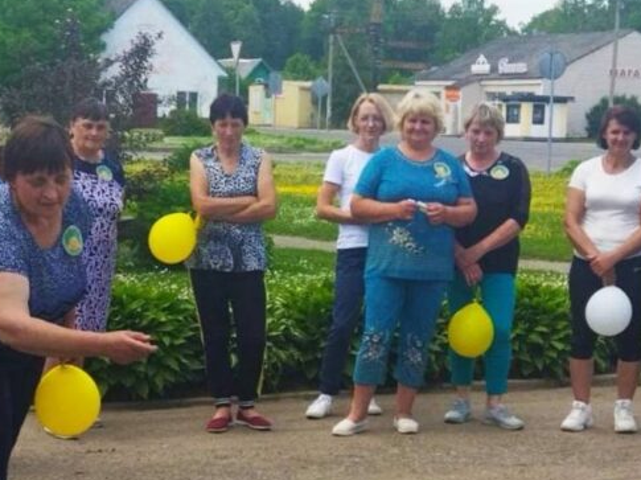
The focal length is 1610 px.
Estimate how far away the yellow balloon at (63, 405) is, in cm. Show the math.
Opposite edges: (66, 364), (66, 439)
Actual span: about 28.4 cm
Span in pixels = 439 - 364 = 75 px
Distance from the camera = focal length * actual span / span in pixels = 1610 * 28.4 / 75 = 609.7 cm
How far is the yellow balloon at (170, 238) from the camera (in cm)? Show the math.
Opposite edges: (173, 212), (172, 265)
Actual span: about 28.9 cm
Span in pixels = sqrt((173 - 172)^2 + (265 - 212)^2) = 53 px
Distance from the camera = focal length * actual span / span in pixels = 1610 * 28.9 / 53 = 877.9 cm
